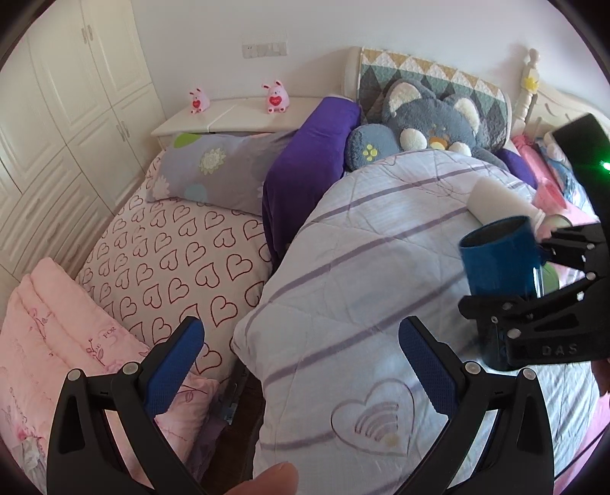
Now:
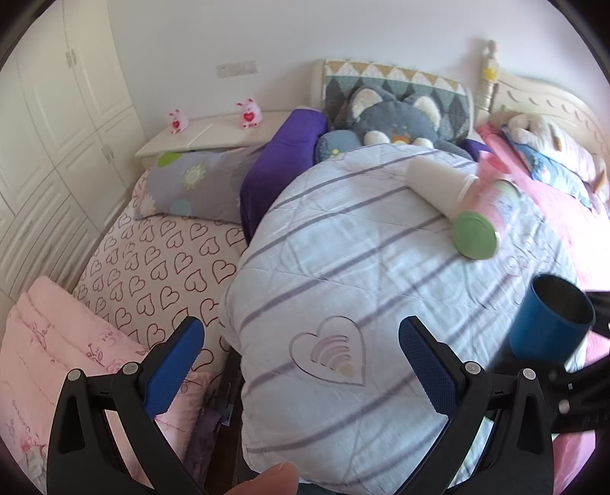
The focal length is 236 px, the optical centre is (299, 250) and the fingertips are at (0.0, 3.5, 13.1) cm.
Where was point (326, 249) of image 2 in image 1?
[380, 288]
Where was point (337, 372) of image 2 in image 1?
[381, 443]
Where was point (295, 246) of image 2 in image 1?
[341, 281]
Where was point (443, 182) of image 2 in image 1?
[505, 208]
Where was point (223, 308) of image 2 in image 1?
[241, 334]
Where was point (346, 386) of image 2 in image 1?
[388, 457]
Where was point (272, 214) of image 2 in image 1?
[312, 231]
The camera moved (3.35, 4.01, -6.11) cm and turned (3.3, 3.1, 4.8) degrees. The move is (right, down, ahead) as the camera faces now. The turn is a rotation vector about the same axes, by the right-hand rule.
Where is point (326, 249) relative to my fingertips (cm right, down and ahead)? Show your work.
Same point in image 1: (380, 288)
Lens distortion: small
Without the rotation = (380, 288) rotated by (-3.3, -3.1, -4.8) degrees = (370, 295)
Disparity in y = 295 - 249 = 46 px
Pixels from centre = 295 - 250 = 45 px
Depth = (focal length * move down - pixels from centre * move ahead) / disparity = (236 * 4.01 - 45 * (-6.11)) / 46 = (946.36 - (-274.95)) / 46 = 1221.31 / 46 = 26.6 cm
Right of the camera = (x - centre x) * depth / focal length = (326 - 299) * 26.6 / 236 = 3.0 cm
Down from the camera = (y - centre y) * depth / focal length = (249 - 250) * 26.6 / 236 = -0.1 cm
From the fingertips = (right, down, depth) - fingertips = (3.0, -0.1, 26.6) - (0.0, 3.5, 13.1) = (3.0, -3.6, 13.5) cm
Is that point where the fingertips would close? no
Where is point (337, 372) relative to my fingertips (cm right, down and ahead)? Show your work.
Same point in image 1: (381, 443)
Lens distortion: too large to triangulate
Estimated depth ~ 17.7 cm
Right of the camera ~ 3.2 cm
Down from the camera ~ 10.2 cm
From the fingertips = (right, down, depth) - fingertips = (3.2, 10.2, 17.7) - (0.0, 3.5, 13.1) = (3.2, 6.7, 4.6) cm
Is that point where the fingertips would close? no
